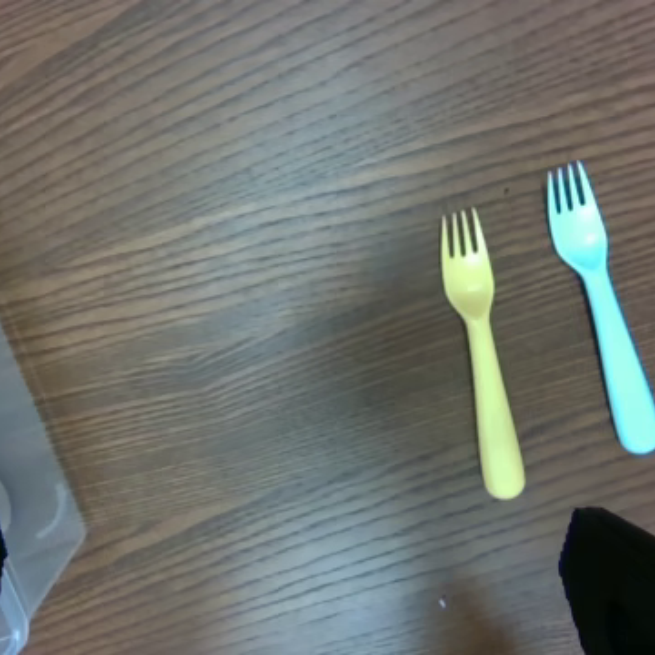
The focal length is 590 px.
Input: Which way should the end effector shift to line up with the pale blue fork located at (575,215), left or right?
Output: Right.
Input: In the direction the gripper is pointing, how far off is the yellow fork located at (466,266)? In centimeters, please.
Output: 22.2 centimeters.
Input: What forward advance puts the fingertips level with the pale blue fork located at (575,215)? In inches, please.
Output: 8.8 inches.
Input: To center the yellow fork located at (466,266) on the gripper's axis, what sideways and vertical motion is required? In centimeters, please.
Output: Right: 10.0 centimeters / down: 2.9 centimeters.
